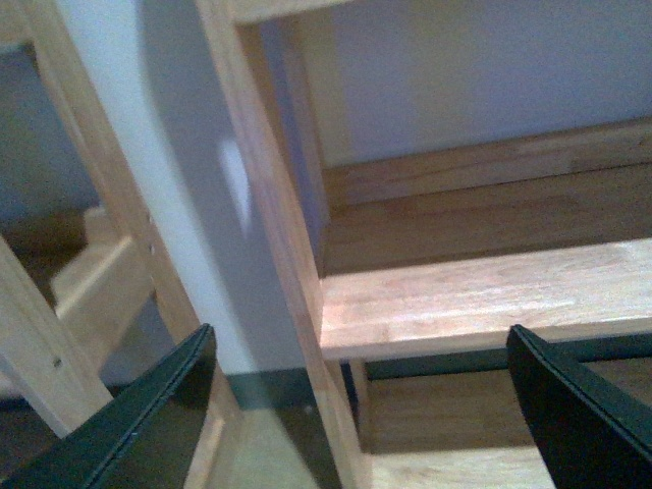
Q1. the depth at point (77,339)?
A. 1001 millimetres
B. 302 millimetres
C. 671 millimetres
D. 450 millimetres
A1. D.

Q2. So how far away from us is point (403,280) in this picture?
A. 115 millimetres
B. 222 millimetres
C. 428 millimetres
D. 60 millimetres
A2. C.

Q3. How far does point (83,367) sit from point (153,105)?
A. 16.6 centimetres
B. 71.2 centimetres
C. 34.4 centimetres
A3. C.

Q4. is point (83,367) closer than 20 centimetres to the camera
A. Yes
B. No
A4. B.

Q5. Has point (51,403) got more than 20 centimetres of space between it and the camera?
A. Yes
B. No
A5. A.

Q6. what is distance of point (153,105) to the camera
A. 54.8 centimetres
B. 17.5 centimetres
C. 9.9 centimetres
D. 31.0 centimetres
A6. A.

